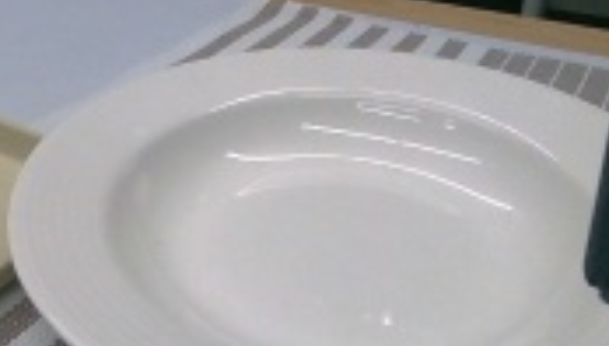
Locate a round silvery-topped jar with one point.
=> Not in view
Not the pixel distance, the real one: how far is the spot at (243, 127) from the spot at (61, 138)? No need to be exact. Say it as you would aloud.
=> Three inches
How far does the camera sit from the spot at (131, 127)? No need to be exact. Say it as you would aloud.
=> Eleven inches
